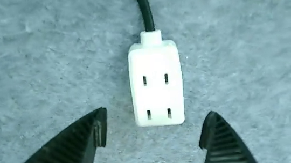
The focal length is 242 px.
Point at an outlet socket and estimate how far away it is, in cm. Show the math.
Position in the image: (156, 71)
Endpoints: (152, 31), (160, 125)
Apparent size = √((160 - 152)² + (125 - 31)²) = 94 px
True size ≈ 5.7 cm
Depth = focal length × true size / apparent size = 242 × 5.7 / 94 = 14.7 cm
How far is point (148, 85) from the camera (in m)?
0.141
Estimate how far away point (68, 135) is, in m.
0.105
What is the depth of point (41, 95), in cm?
17.6
